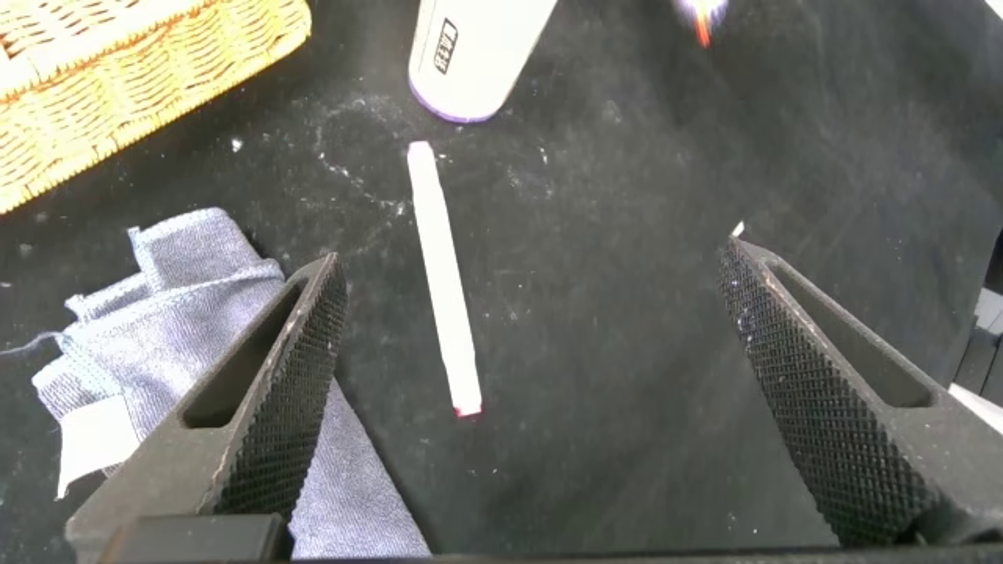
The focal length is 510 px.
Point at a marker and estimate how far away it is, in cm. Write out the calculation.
Location: (442, 281)
Opposite edges: (418, 141), (469, 413)
Span in pixels = sqrt((469 - 418)^2 + (413 - 141)^2) = 277 px
Actual span ≈ 15.7 cm
Depth = focal length * actual span / span in pixels = 510 * 15.7 / 277 = 28.9 cm
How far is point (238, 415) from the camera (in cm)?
7.3
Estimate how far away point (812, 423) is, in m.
0.087
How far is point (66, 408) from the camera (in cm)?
20.1
